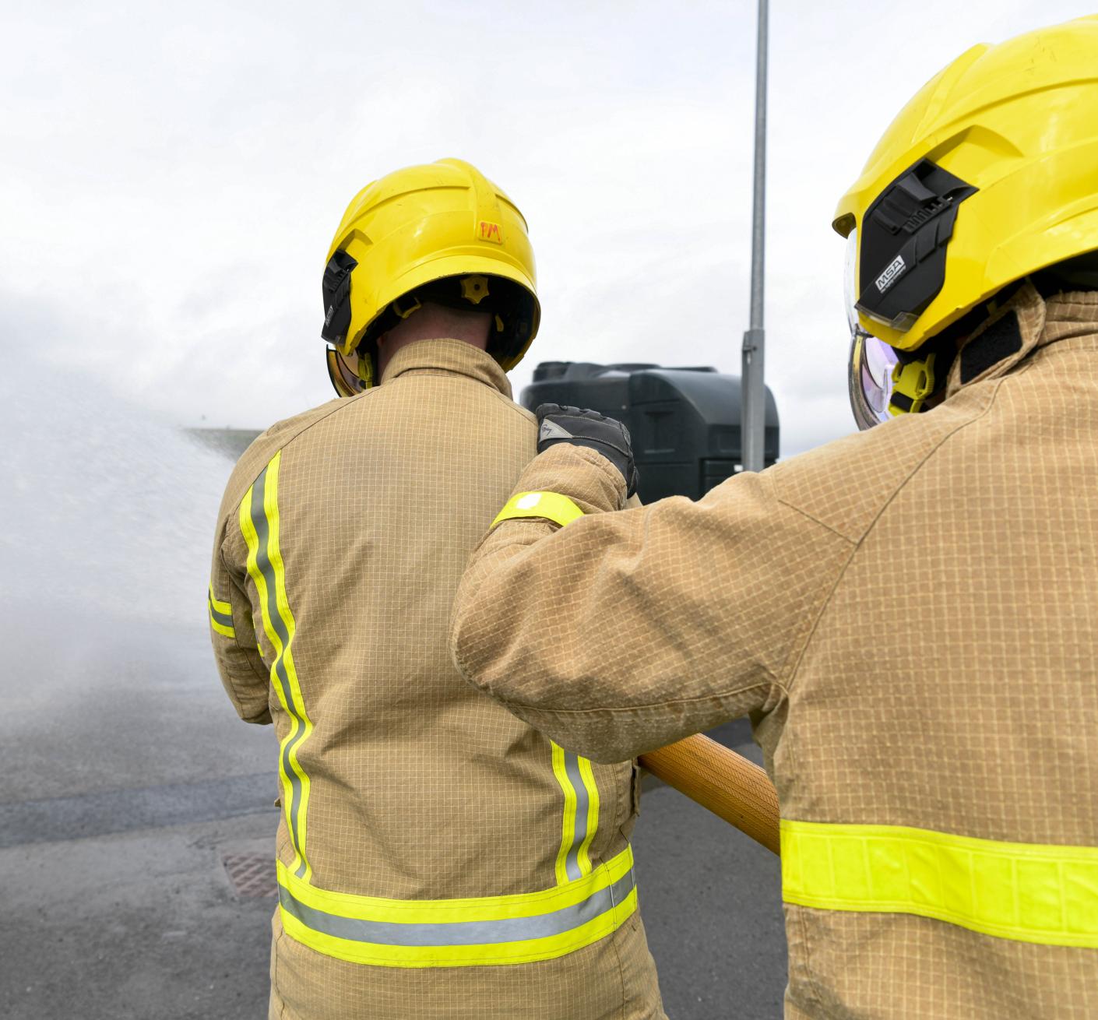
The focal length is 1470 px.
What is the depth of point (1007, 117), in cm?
126.2
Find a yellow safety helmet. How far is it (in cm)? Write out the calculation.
Location: (426, 265)
Edge pixels: (325, 315), (521, 216)
Apparent size = sqrt((521 - 325)^2 + (315 - 216)^2) = 220 px
Physical size: about 28.0 cm
Distance from the camera = focal length * physical size / apparent size = 1470 * 28.0 / 220 = 187.1 cm
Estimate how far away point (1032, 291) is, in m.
1.239
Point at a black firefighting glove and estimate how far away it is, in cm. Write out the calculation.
Location: (589, 436)
Edge pixels: (537, 409), (636, 466)
Apparent size = sqrt((636 - 537)^2 + (466 - 409)^2) = 114 px
Physical size: about 12.1 cm
Distance from the camera = focal length * physical size / apparent size = 1470 * 12.1 / 114 = 156.0 cm
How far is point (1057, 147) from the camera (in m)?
1.235
